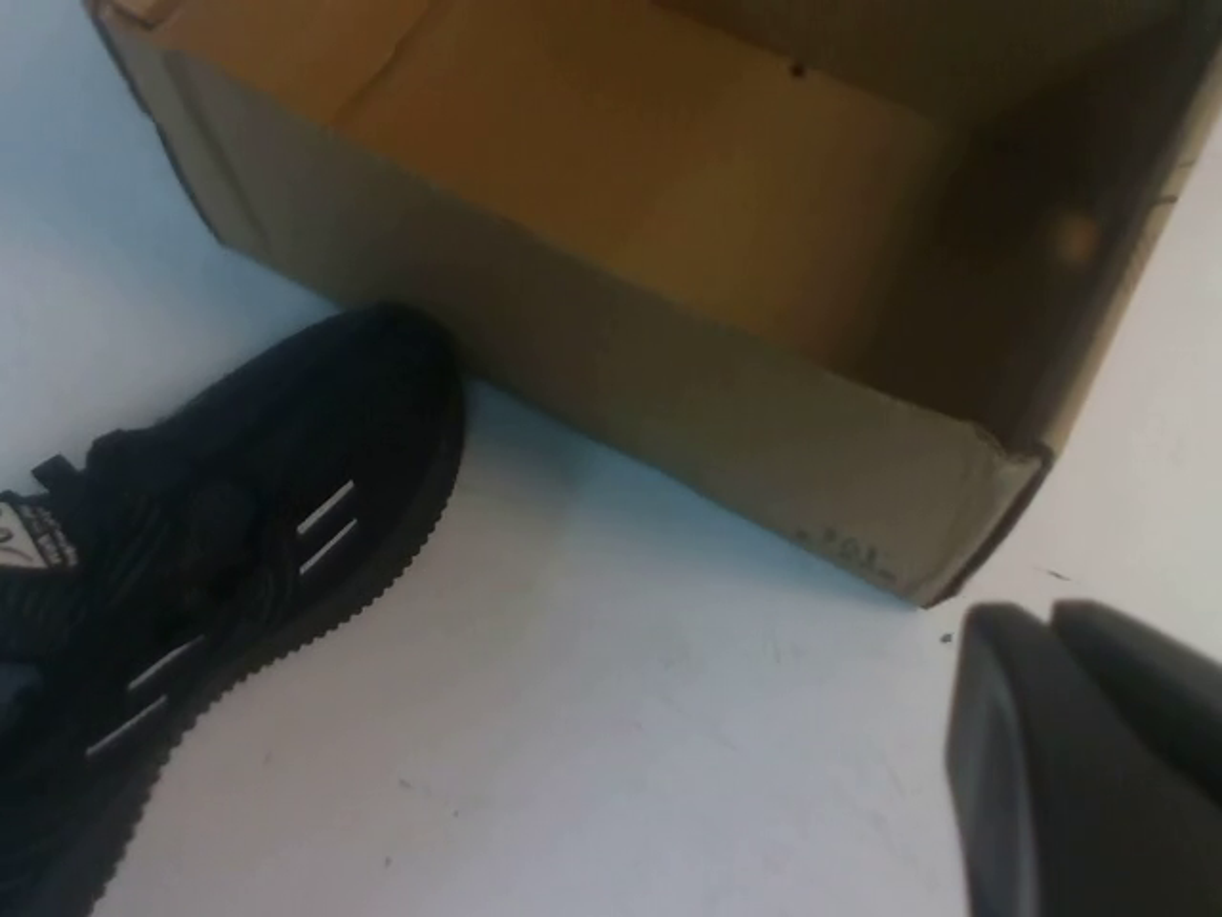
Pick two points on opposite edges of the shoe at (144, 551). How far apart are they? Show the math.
Real span: about 9.8 cm
Edges: (47, 462), (266, 664)
Span in pixels = sqrt((266 - 47)^2 + (664 - 462)^2) = 298 px
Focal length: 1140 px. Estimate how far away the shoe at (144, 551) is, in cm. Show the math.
Distance = focal length * real span / span in pixels = 1140 * 9.8 / 298 = 37.5 cm
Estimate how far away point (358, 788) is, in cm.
37.8
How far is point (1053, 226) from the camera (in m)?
0.462
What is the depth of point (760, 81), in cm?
50.0
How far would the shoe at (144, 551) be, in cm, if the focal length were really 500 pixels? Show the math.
Distance = focal length * real span / span in pixels = 500 * 9.8 / 298 = 16.4 cm
